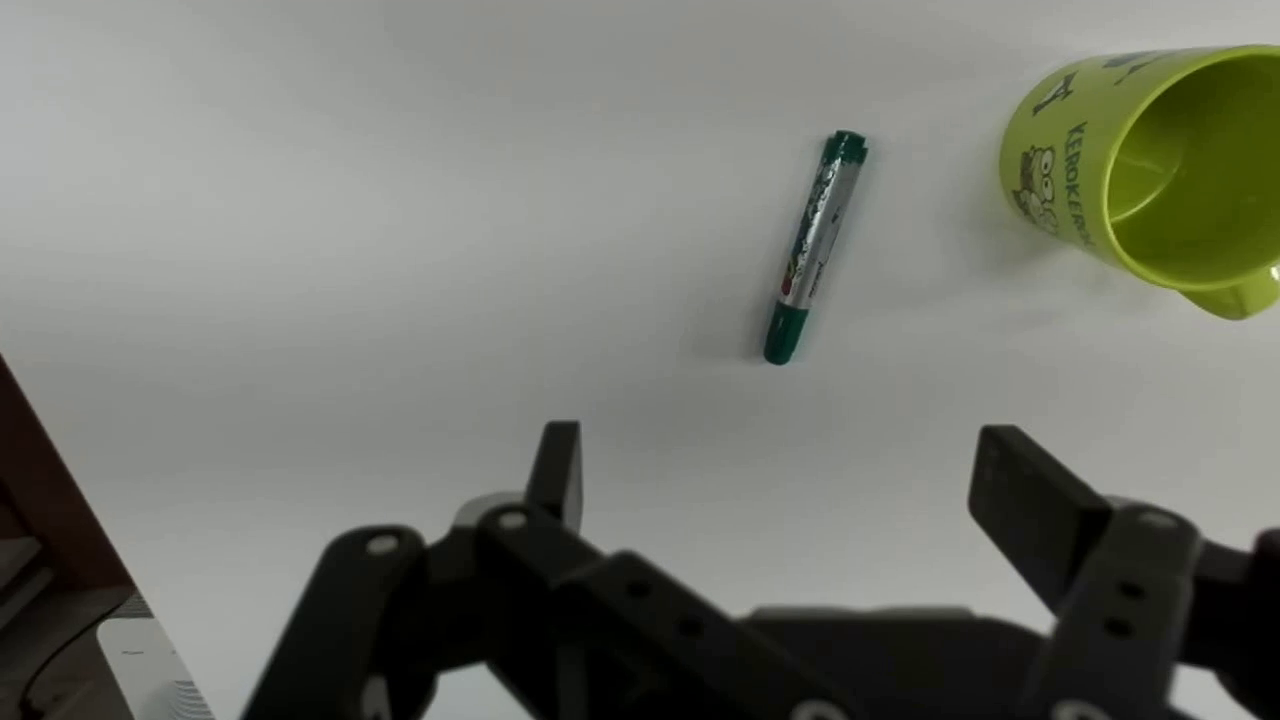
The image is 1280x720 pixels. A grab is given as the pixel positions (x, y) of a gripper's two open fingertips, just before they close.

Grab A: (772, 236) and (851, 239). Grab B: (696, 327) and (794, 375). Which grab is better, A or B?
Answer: A

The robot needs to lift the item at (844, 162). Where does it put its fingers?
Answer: [[770, 242], [843, 260]]

